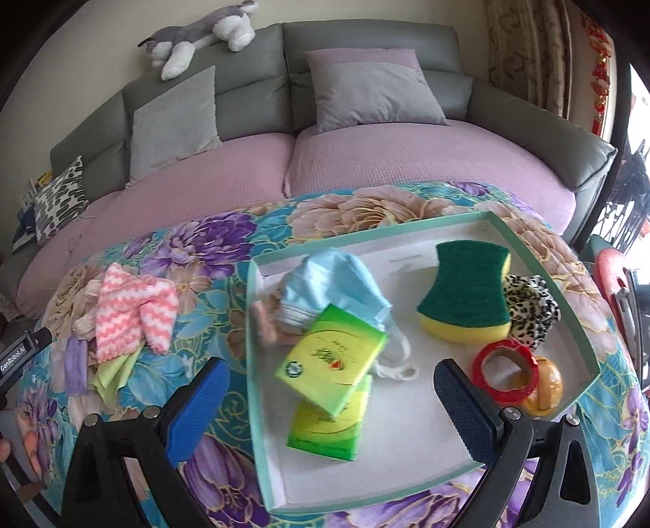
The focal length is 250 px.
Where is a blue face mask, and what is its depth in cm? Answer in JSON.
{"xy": [330, 275], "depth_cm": 19.6}
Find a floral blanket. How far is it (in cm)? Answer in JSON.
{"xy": [206, 255], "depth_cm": 30.8}
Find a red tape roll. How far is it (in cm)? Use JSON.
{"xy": [511, 349], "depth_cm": 15.3}
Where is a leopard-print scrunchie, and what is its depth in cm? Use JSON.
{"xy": [533, 308], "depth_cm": 15.7}
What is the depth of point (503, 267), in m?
0.18
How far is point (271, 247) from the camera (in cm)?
30.0
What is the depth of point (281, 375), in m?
0.14
